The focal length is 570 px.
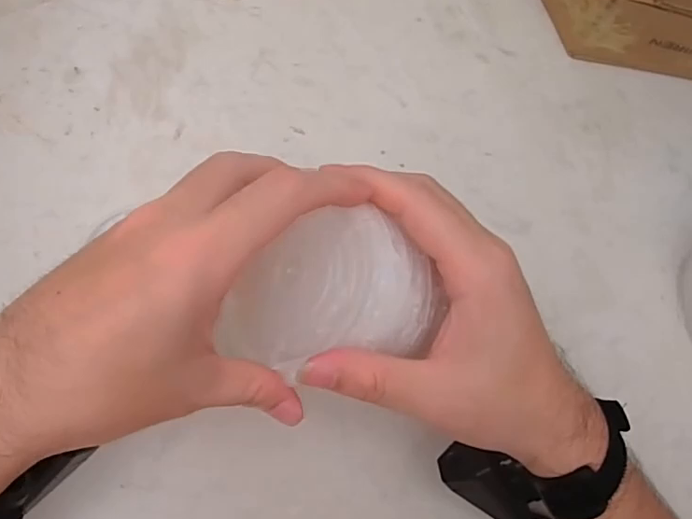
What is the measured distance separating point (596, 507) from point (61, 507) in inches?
11.51

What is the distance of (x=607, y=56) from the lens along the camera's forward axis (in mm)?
456

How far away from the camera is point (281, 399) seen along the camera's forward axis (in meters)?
0.233

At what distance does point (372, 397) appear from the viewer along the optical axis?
0.737ft

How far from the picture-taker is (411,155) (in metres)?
0.389

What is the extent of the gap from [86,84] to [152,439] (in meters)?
0.247

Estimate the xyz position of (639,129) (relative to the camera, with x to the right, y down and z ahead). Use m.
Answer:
(0.262, -0.123, 0.453)

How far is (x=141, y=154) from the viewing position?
0.351m

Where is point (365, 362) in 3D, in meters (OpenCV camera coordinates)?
(0.008, 0.040, 0.223)

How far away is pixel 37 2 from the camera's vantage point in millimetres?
378

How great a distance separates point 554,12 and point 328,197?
0.377 metres

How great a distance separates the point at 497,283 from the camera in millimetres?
232

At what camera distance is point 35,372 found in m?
0.160

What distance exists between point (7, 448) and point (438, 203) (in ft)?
0.622

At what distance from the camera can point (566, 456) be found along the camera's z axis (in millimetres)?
241

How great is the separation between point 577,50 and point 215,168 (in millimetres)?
375

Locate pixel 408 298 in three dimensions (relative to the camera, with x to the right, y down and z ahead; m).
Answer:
(0.027, 0.016, 0.244)
